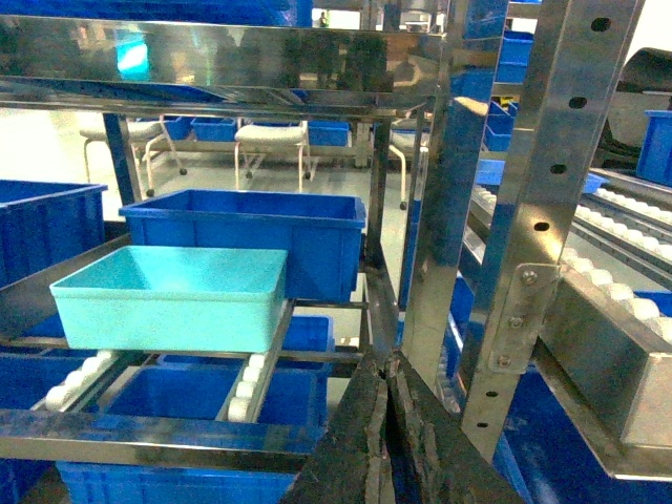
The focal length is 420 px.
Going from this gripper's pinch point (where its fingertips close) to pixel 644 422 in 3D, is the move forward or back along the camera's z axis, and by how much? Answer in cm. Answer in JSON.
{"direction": "forward", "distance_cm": 17.3}

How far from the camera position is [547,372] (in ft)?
1.278

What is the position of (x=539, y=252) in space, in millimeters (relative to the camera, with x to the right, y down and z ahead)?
(158, -6, 344)

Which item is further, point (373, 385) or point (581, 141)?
point (581, 141)

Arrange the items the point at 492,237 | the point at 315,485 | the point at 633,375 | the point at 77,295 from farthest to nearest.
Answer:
1. the point at 77,295
2. the point at 492,237
3. the point at 633,375
4. the point at 315,485

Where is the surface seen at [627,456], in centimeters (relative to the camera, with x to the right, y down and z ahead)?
(18.9, 13.2, 28.1)

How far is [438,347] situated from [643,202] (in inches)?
28.35

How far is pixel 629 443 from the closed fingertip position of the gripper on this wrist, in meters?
0.278

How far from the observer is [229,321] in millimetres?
615

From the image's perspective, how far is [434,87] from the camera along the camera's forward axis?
0.307 m

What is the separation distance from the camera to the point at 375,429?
0.240 ft

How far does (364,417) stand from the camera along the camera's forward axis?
0.244 feet

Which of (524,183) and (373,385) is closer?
(373,385)

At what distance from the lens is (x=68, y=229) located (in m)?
0.975

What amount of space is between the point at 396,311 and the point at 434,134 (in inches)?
16.11

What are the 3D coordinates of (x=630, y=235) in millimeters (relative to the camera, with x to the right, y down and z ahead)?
(458, -39, 674)

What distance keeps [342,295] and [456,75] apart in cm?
62.4

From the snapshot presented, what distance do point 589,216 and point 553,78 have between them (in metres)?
0.599

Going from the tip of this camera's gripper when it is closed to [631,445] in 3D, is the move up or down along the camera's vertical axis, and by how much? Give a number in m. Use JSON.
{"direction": "down", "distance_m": 0.104}

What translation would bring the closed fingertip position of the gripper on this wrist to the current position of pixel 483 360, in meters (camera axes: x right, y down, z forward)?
(0.122, 0.073, 0.299)

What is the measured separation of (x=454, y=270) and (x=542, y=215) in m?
0.108

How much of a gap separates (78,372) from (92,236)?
23.29 inches

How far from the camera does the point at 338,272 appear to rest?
0.857 m

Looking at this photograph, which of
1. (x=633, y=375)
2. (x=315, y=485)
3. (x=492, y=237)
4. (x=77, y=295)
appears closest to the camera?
(x=315, y=485)

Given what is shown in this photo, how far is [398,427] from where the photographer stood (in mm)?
78

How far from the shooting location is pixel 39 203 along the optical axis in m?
0.888

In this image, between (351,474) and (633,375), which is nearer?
(351,474)
